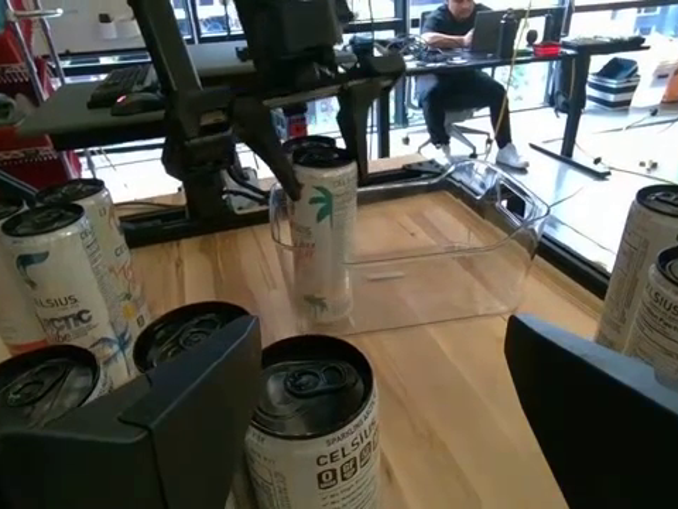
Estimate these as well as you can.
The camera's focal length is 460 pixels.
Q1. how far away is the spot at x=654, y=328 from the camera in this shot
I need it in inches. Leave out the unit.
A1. 9.3

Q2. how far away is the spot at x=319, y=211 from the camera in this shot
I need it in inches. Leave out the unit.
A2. 14.7

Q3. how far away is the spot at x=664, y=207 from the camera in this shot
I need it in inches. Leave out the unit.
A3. 11.6

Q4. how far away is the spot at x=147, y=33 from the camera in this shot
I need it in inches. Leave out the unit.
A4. 21.6

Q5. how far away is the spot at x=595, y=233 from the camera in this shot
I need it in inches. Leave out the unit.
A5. 90.0

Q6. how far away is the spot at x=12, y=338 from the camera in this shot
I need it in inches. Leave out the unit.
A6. 15.0

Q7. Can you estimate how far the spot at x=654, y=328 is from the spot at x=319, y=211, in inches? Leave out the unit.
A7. 9.4

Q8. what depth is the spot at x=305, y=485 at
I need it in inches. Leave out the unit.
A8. 6.5

